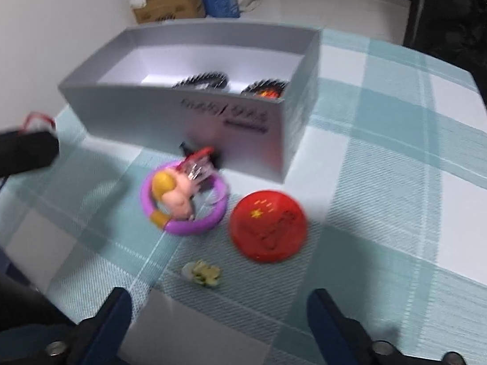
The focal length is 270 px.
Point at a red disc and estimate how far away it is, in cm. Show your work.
Pixel: (266, 224)
Edge pixels: (229, 226), (306, 226)
Size in pixels = 306 − 229 = 77 px
True size ≈ 4.2 cm
Depth = focal length × true size / size in pixels = 270 × 4.2 / 77 = 14.7 cm
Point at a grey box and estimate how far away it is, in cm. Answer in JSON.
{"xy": [121, 95], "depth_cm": 15.2}
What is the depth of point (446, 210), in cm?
13.0
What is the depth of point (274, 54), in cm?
17.9
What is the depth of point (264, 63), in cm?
19.0
